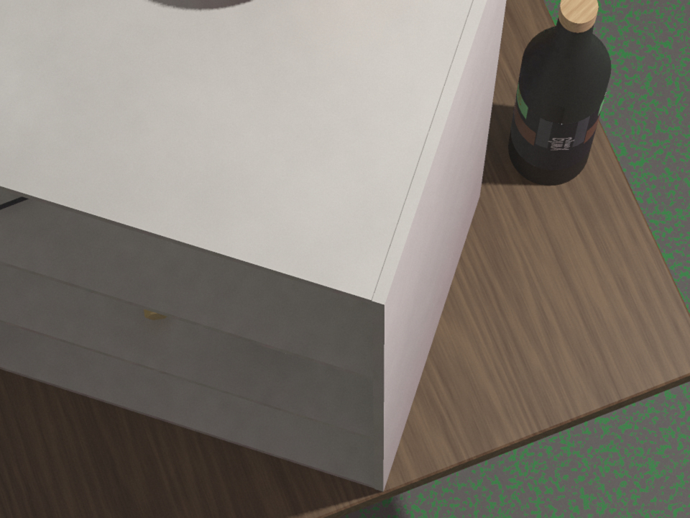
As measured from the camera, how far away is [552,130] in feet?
5.64

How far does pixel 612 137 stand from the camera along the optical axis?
2.56 metres

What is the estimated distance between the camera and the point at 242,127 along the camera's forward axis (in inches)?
49.96

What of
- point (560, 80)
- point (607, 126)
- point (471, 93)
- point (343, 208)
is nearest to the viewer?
point (343, 208)

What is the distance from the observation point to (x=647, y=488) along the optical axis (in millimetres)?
2408

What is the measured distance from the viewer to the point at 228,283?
1427 millimetres

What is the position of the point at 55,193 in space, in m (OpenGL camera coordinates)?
(-0.183, 0.042, -1.257)

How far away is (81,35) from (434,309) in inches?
20.02

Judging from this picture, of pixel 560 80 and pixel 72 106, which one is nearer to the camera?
pixel 72 106

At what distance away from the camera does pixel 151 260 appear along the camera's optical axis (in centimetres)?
143.4

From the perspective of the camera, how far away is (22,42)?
1.29 metres

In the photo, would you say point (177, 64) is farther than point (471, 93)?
No

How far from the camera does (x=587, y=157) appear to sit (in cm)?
183.5

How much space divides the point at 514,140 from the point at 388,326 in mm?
539

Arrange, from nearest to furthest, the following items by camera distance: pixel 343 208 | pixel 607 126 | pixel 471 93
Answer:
pixel 343 208
pixel 471 93
pixel 607 126

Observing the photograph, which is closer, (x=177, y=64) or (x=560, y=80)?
(x=177, y=64)

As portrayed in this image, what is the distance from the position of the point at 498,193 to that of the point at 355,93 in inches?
23.05

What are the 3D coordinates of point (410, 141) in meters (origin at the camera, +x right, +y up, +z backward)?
(0.042, 0.075, -1.264)

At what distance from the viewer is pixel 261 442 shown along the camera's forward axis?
5.783 feet

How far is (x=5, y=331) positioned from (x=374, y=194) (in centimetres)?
64.6

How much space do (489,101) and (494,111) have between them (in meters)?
0.27

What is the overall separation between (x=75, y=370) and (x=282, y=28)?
591 mm

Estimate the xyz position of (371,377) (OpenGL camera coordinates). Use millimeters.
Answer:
(19, -84, -1404)
